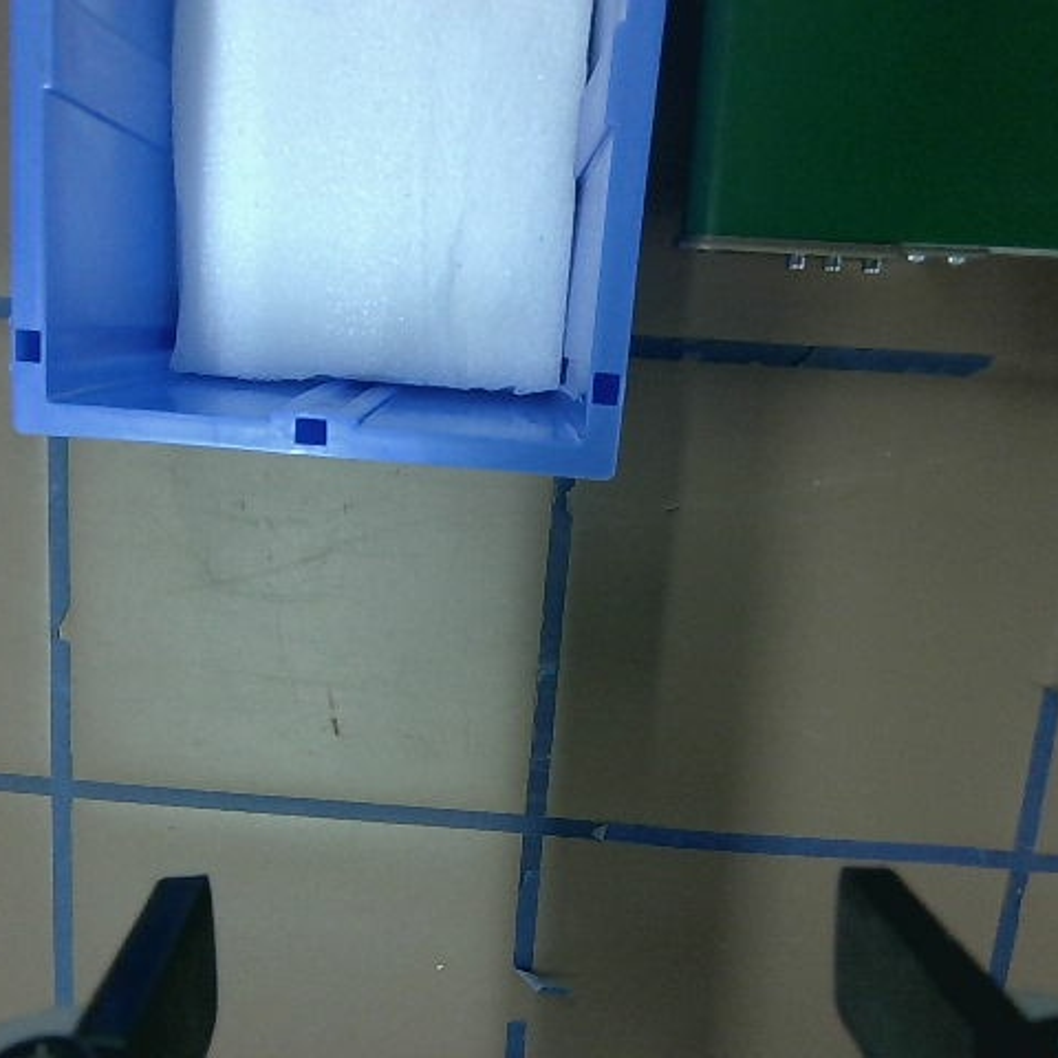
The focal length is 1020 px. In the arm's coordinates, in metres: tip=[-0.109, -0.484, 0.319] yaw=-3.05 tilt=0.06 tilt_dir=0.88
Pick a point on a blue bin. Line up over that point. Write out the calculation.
Blue bin: at (91, 60)
Spot straight below the gripper: (498, 545)
Error right in the picture ≈ -0.136 m
Error up in the picture ≈ 0.188 m
Picture right, in the arm's axes = (cos(yaw), sin(yaw)) = (cos(-3.05), sin(-3.05)) = (-0.996, -0.091)
Picture up, in the arm's axes = (-sin(yaw), cos(yaw)) = (0.091, -0.996)
Move = error right × picture right + error up × picture up = -0.136 × (-0.996, -0.091) + 0.188 × (0.091, -0.996) = (0.153, -0.175) m
Target = tip + move = (-0.109, -0.484) + (0.153, -0.175) = (0.044, -0.659) m
Length of the move = √(0.153² + (-0.175)²) = 0.232 m
Lined up before moving (within 0.02 m)? 0.232 ≥ 0.02, so no
